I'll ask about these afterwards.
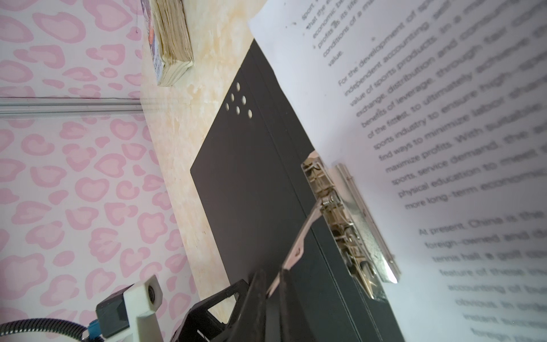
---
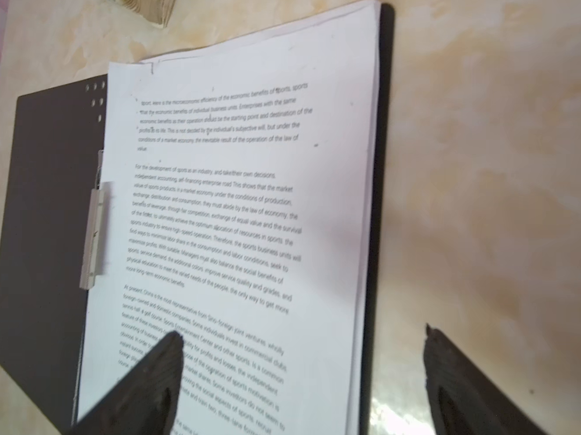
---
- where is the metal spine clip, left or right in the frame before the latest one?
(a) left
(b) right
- b
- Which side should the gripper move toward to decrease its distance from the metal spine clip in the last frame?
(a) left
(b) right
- a
